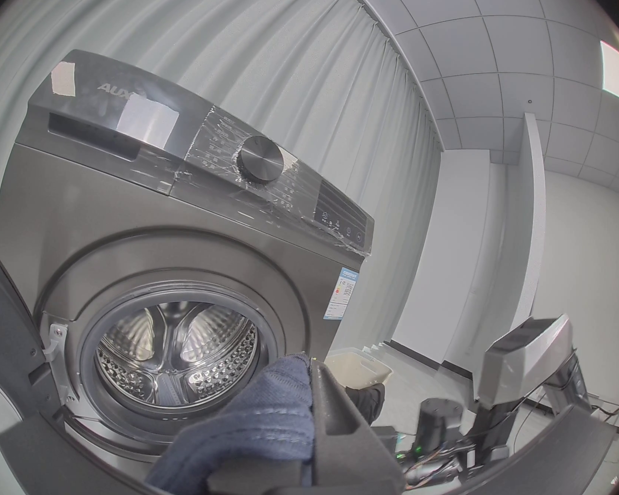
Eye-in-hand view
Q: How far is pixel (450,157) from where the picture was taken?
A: Depth: 238.5 centimetres.
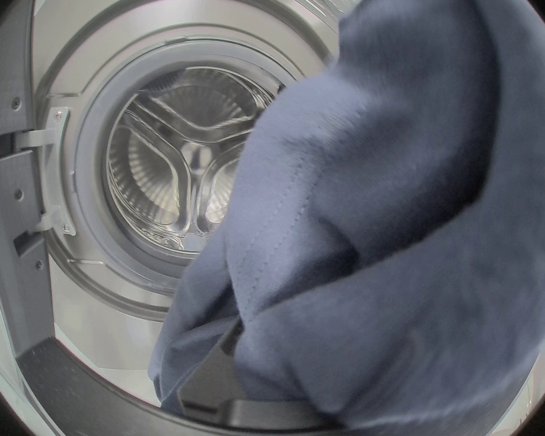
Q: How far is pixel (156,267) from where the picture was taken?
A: Depth: 19.5 centimetres.
